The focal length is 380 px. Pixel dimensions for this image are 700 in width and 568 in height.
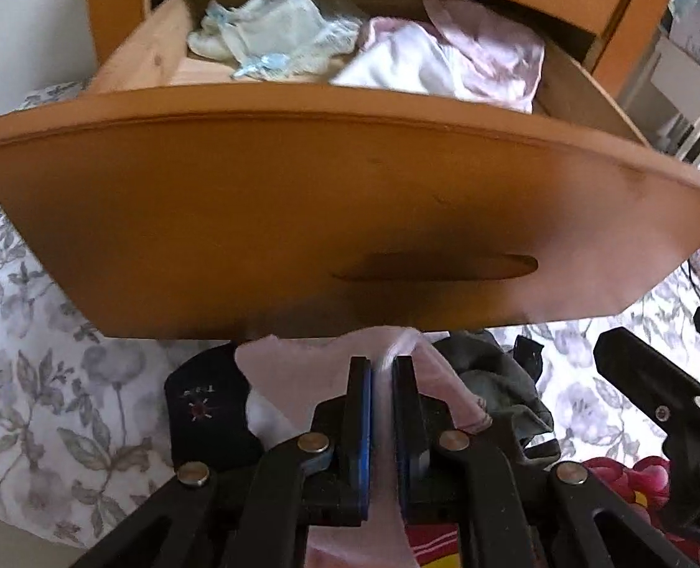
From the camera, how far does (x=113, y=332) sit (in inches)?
7.51

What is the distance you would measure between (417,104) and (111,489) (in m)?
0.352

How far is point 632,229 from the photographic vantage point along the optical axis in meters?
0.152

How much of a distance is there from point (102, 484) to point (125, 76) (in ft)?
1.022

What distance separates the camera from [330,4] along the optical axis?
27.6 centimetres

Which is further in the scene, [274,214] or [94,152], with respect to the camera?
[274,214]

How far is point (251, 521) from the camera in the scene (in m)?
0.053

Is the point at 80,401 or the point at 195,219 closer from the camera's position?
the point at 195,219

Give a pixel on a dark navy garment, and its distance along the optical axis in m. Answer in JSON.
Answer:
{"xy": [210, 415], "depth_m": 0.260}

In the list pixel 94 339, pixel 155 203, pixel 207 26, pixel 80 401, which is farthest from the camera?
pixel 94 339

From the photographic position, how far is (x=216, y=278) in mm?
155

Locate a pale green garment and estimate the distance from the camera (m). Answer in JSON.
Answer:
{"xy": [278, 30], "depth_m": 0.245}

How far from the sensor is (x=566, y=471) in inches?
2.36

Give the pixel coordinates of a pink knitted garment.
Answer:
(303, 371)

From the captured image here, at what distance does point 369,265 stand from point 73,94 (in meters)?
0.707

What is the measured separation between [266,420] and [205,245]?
16.1cm

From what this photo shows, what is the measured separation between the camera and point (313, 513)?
0.064 meters

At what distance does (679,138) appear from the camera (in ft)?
2.405

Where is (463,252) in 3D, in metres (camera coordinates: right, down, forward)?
(0.048, -0.013, 0.157)

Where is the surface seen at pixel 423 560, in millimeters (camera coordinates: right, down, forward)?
(27, 110, 120)
